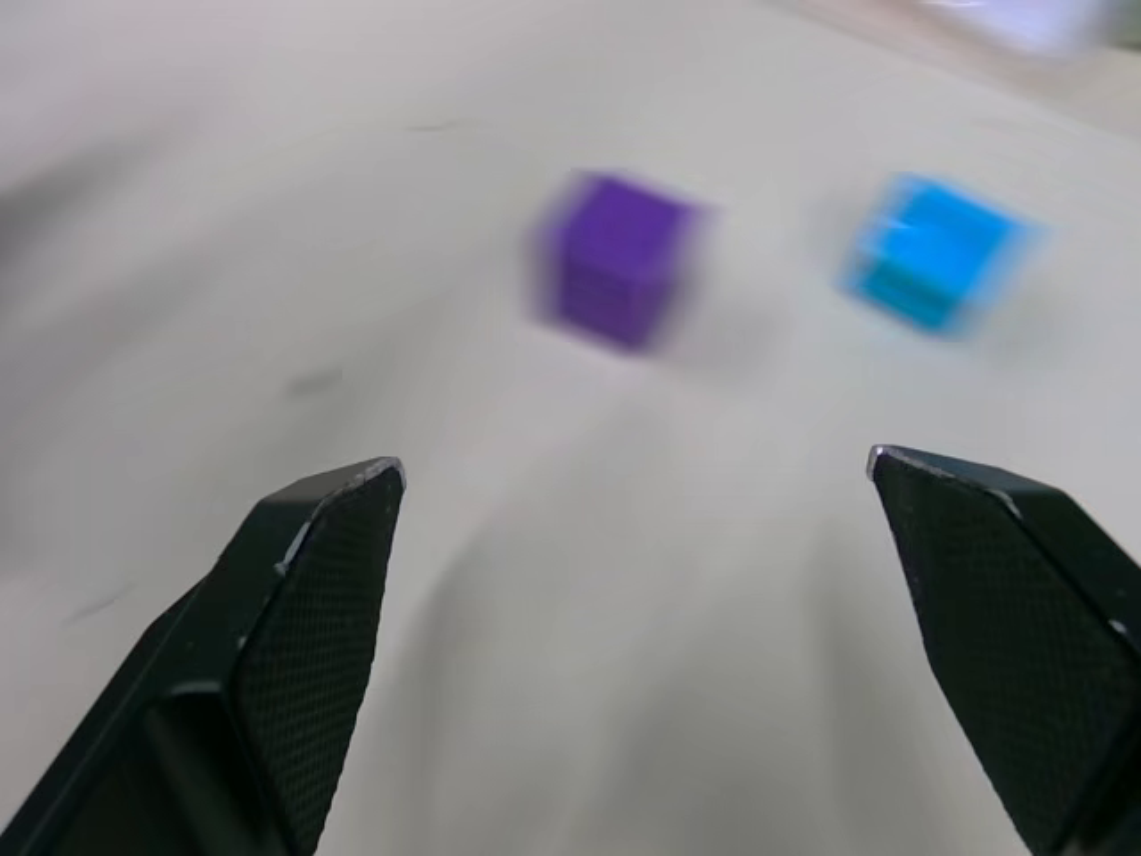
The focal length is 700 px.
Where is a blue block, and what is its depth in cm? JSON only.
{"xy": [936, 250], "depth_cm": 17.8}
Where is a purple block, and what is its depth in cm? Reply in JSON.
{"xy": [619, 245], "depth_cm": 15.8}
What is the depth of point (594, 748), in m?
0.121
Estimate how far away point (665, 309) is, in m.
0.184
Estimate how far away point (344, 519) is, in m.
0.078
